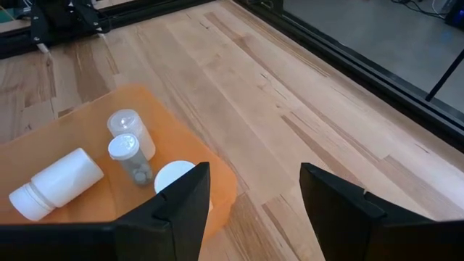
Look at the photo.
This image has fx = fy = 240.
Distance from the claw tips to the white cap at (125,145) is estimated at 15.6 cm.
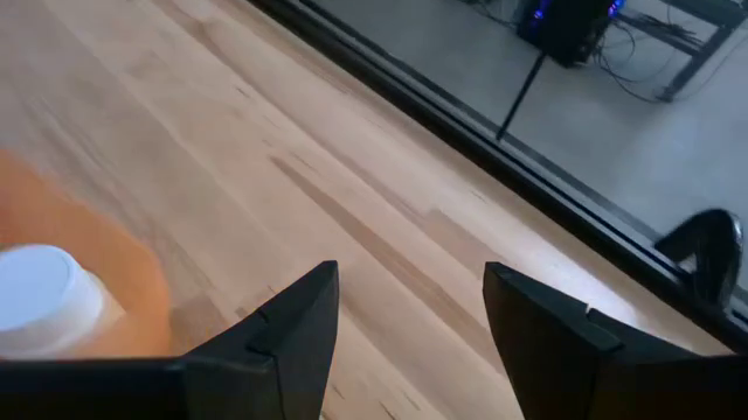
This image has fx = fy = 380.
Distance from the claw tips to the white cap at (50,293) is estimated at 13.5 cm.
